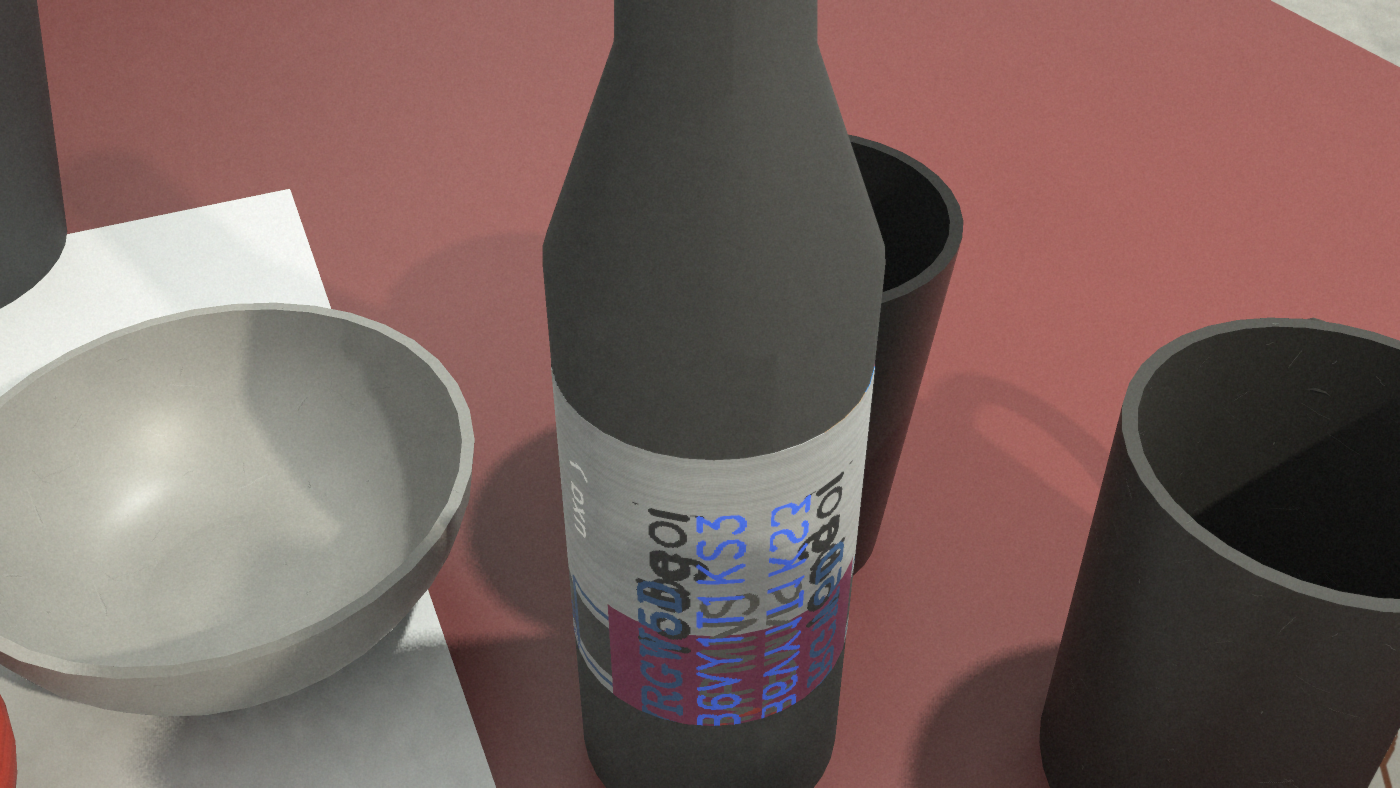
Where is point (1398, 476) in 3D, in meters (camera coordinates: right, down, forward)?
(0.148, 0.017, 0.305)

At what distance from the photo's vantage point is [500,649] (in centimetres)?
35.9

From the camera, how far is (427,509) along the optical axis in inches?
14.53

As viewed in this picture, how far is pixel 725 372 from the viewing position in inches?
9.13

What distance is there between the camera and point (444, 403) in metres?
0.366

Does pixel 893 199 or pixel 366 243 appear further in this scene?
pixel 366 243

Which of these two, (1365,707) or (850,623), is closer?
(1365,707)

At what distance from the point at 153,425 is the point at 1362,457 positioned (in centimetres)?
30.0

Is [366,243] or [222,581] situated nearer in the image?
[222,581]

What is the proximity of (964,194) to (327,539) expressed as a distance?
0.259 meters

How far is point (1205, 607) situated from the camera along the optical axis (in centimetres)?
25.7

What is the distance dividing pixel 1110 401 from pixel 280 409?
0.240 metres

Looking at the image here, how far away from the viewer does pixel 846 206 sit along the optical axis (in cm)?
23.3

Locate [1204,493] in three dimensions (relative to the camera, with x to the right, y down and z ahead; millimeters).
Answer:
(115, 23, 327)

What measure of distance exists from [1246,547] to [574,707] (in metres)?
0.163

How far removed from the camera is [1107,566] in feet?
0.926

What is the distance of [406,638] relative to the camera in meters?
0.360
